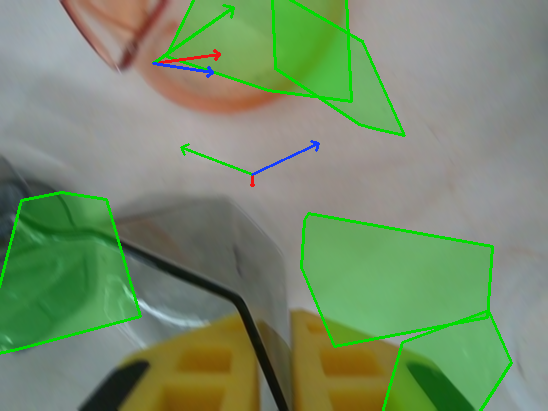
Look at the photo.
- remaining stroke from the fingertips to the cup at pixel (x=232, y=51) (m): 0.106
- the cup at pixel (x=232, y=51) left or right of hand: left
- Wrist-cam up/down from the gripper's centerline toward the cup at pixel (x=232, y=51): up
